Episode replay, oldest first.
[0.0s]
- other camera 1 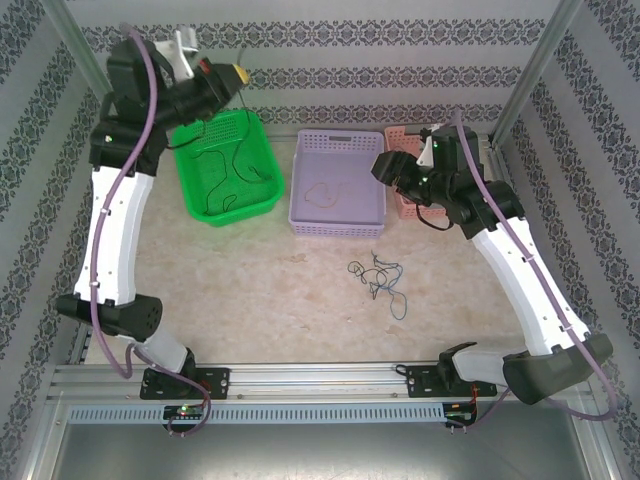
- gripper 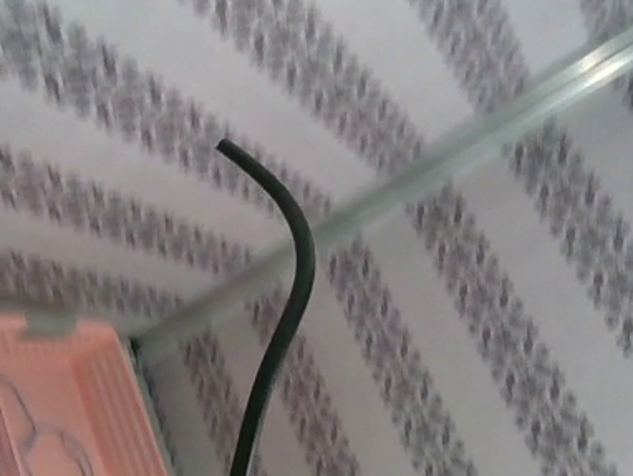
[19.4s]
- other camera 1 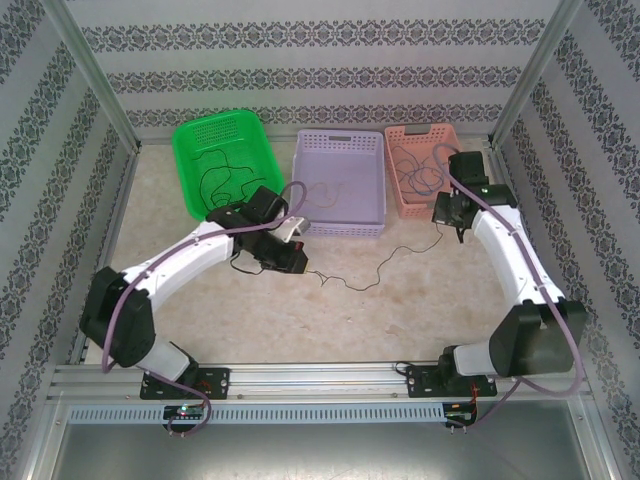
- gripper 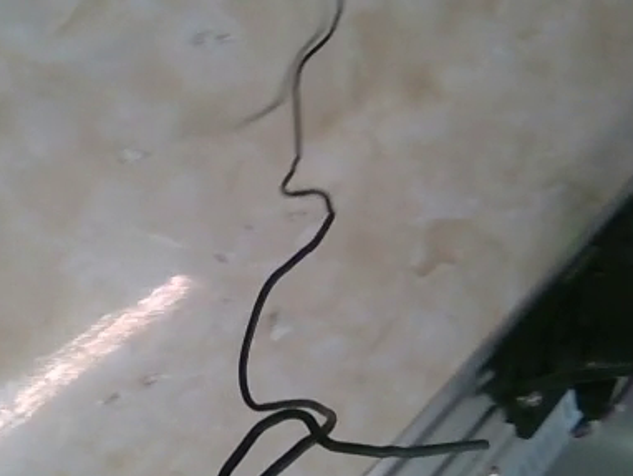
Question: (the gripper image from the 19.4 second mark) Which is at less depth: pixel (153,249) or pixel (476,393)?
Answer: pixel (153,249)

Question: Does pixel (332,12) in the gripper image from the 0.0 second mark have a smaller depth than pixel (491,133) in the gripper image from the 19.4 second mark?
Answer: no

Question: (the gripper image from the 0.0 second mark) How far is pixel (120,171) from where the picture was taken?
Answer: 0.644 m

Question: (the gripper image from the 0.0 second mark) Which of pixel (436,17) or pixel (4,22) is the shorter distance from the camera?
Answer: pixel (4,22)

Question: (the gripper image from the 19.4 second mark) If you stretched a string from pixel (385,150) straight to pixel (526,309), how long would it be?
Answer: 0.163 m

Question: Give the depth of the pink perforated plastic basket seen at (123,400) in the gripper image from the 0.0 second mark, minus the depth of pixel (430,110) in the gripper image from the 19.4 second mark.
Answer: 0.440 m

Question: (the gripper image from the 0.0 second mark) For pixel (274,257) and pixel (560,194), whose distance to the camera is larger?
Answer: pixel (274,257)

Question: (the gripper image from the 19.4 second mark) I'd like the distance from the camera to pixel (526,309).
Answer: 0.411 m

